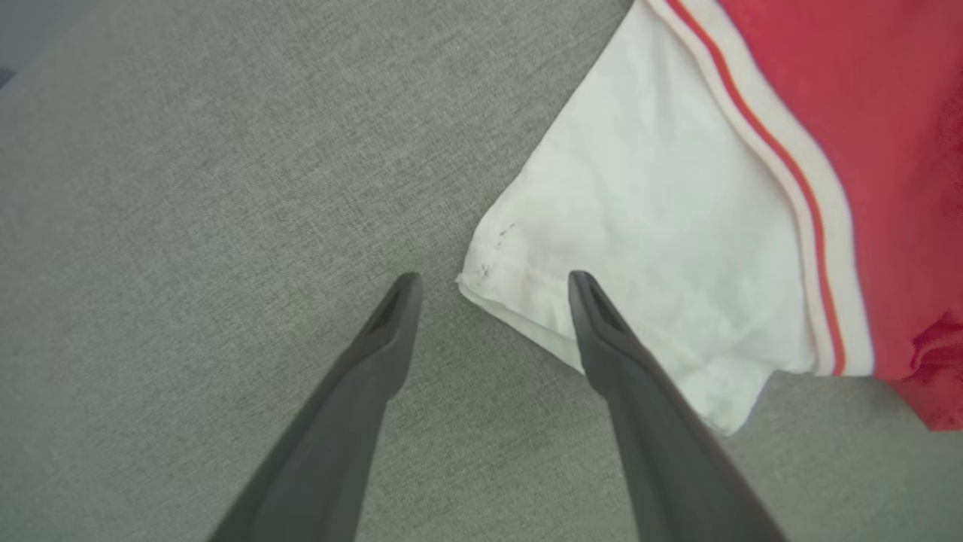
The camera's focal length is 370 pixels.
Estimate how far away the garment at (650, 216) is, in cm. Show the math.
True size ~ 12.1 cm
Edge pixels: (542, 140), (809, 329)
Size in the image = sqrt((809 - 542)**2 + (329 - 140)**2) = 327 px
Distance from the camera = focal length * true size / size in the image = 370 * 12.1 / 327 = 13.7 cm
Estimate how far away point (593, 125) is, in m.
0.132
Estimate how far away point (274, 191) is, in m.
0.143
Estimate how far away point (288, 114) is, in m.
0.142
